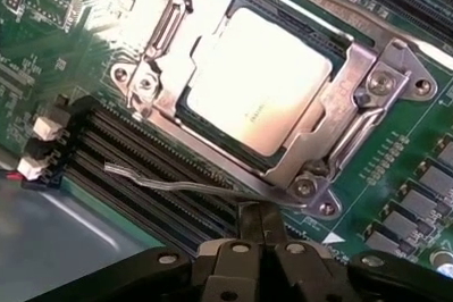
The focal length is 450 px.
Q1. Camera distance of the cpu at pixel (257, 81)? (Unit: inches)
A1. ~6.1 in

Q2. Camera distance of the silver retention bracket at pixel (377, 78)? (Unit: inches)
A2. ~5.7 in

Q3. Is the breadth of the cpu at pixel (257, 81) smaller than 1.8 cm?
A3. No

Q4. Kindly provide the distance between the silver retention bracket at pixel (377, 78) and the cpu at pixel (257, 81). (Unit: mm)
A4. ~40 mm

